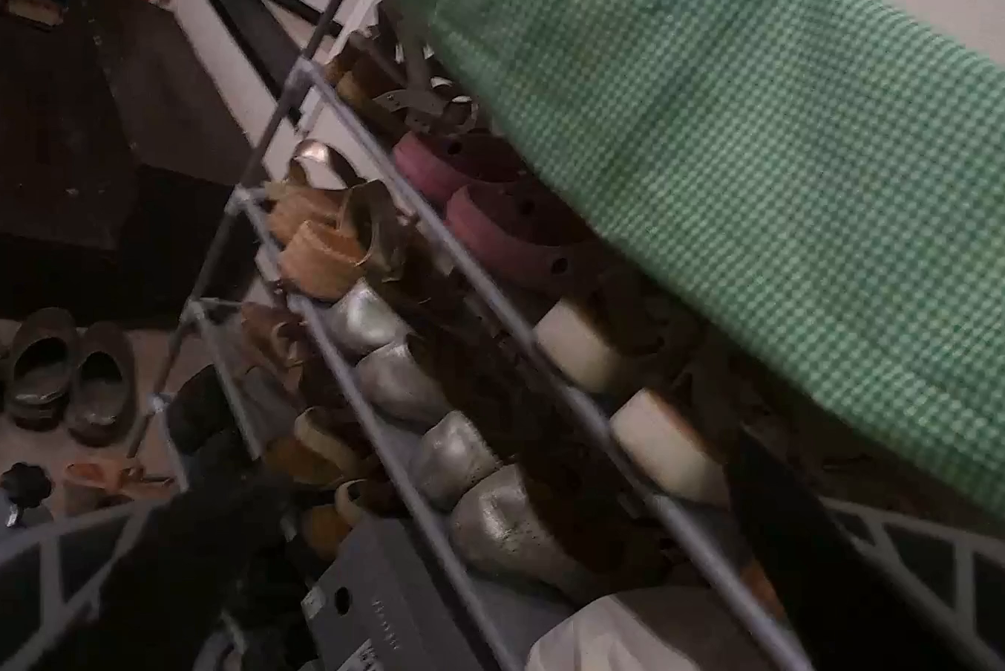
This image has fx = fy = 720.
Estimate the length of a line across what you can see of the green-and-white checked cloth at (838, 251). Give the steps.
Actual span ≈ 18.0 cm
Endpoints: (766, 363), (970, 51)
Span in pixels = sqrt((970 - 766)^2 + (363 - 51)^2) = 373 px
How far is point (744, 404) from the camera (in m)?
0.424
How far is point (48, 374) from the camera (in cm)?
107.1
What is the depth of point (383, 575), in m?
0.560
